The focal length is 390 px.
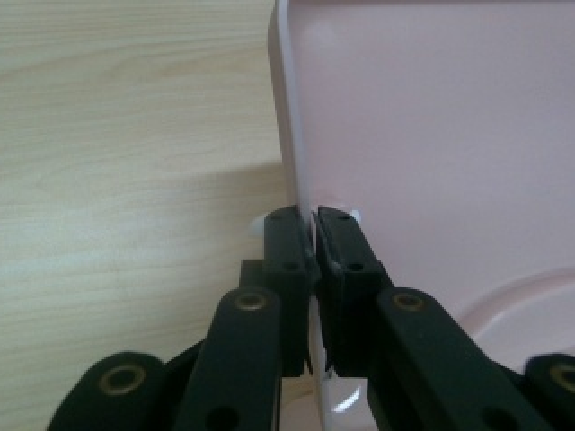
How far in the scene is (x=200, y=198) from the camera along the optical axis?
0.24m

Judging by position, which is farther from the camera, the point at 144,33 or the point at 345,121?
the point at 144,33

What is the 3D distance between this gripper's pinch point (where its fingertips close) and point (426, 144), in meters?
0.09

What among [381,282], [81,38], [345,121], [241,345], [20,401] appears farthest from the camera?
[81,38]

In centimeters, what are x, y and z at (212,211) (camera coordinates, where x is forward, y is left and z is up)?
(24.6, 4.8, 0.3)

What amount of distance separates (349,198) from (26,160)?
0.614 ft

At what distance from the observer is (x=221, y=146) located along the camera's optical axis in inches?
9.97

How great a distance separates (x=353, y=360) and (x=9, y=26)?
274 mm

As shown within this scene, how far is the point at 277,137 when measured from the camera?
26.5 cm

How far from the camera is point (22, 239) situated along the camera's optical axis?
0.698ft

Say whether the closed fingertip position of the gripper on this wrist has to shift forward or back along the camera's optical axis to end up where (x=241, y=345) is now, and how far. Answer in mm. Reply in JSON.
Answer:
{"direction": "back", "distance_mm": 53}

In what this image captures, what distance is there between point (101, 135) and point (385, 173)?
0.17m

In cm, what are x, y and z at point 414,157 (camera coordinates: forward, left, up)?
(17.4, -5.6, 2.6)

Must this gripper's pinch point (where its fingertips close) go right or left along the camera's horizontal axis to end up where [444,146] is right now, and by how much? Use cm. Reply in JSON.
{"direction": "right", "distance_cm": 6.6}

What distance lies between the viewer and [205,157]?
0.25 metres

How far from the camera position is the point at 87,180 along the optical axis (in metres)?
0.23

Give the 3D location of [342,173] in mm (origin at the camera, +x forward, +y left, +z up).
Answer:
(166, -23, 18)

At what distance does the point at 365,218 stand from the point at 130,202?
143mm

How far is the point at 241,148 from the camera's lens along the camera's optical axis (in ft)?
0.84

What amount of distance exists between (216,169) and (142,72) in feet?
0.26

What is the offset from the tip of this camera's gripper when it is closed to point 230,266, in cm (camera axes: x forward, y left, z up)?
(13.0, 4.0, -2.5)

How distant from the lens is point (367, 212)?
17.2cm

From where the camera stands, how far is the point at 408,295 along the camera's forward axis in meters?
0.07

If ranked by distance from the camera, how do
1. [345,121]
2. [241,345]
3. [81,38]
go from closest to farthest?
[241,345] → [345,121] → [81,38]

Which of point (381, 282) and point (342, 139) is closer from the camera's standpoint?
point (381, 282)

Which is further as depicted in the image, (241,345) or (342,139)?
(342,139)

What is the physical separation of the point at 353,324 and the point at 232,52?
232 mm
